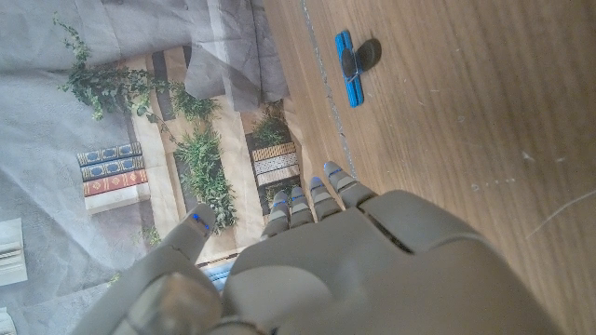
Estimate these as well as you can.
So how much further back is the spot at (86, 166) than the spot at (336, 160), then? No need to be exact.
114 mm
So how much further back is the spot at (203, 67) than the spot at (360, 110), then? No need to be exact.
304 mm
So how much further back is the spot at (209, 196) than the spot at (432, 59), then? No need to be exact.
396 mm
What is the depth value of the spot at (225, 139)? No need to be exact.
542 mm
